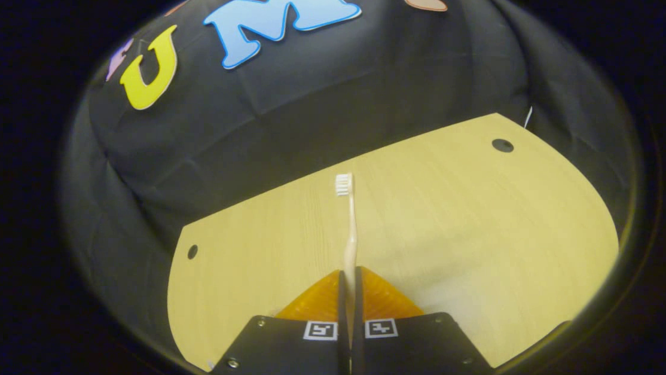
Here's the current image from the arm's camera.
Query: Need depth of point (461,103) from the camera.
a: 32 inches
b: 18 inches
c: 6 inches
d: 10 inches
Result: b: 18 inches
Query: Between point (482,107) and point (424,66), what's closest to the camera?
a: point (424,66)
b: point (482,107)
Result: a: point (424,66)
Query: Next: point (222,195) or point (436,147), which is closer to the camera?
a: point (222,195)
b: point (436,147)
Result: b: point (436,147)
Query: Which object lies further away from the lens, point (407,237) or point (464,114)?
a: point (464,114)
b: point (407,237)
Result: a: point (464,114)
Query: Based on this photo, what's the distance between point (482,107) and point (436,147)?
a: 3 inches
b: 25 inches
c: 13 inches
d: 7 inches
Result: c: 13 inches
Query: Can you measure point (424,66) to point (222,195)?
a: 30 inches
b: 21 inches
Result: a: 30 inches
